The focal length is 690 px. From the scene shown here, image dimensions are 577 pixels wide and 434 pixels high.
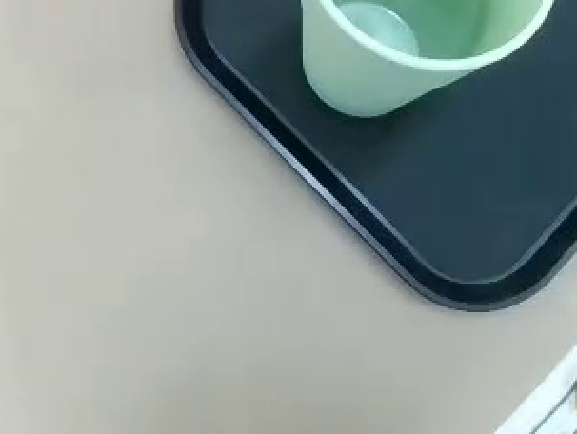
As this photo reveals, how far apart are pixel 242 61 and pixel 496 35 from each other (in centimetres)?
14.4

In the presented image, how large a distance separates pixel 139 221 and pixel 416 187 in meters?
0.146

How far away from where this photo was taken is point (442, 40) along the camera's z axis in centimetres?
33.1

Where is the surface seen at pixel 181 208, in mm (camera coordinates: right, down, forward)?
(-55, -5, 356)

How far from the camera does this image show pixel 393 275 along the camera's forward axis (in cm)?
36.3

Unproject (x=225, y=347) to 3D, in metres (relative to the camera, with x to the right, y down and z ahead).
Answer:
(-0.033, 0.069, 0.359)

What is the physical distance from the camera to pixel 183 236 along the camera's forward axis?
35.7 cm

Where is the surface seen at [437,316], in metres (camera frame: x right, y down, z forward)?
(0.080, 0.054, 0.365)

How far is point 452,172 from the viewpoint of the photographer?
36.0 centimetres

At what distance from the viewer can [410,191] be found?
1.179ft

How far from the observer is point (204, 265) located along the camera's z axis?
0.357 meters

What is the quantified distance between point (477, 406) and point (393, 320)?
70mm

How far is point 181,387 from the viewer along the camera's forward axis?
1.174ft

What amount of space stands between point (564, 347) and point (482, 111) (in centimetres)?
14.2

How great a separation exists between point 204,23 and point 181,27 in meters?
0.012

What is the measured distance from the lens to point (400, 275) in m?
0.354

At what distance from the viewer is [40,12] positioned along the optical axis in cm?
34.9

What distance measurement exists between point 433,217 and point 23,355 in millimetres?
233
